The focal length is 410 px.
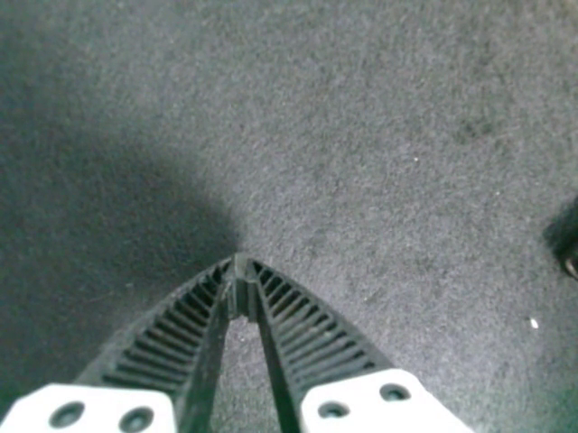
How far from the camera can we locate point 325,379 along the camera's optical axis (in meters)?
0.082

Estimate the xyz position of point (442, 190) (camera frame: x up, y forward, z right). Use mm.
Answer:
(7, 149, 59)

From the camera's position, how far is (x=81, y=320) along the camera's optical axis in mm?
138

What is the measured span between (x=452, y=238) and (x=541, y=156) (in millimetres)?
45

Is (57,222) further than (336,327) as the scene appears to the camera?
Yes

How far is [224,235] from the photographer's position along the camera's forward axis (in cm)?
14.2

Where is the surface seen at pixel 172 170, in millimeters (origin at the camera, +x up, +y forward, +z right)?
(13, 138, -36)

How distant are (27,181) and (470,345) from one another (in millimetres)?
165

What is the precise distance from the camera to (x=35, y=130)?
132 mm

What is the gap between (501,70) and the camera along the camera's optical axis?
0.487 ft

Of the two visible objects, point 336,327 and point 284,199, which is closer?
point 336,327

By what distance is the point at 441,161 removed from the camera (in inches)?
5.86

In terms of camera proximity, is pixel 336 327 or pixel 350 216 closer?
pixel 336 327

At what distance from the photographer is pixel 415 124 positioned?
147mm

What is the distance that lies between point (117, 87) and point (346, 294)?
0.105 m

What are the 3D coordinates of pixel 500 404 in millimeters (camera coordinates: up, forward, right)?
(-74, 157, 85)

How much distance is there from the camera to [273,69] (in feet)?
0.460

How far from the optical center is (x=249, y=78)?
13.9 centimetres

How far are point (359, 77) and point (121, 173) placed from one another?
88mm

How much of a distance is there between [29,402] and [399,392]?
0.067 metres

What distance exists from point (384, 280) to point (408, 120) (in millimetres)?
58
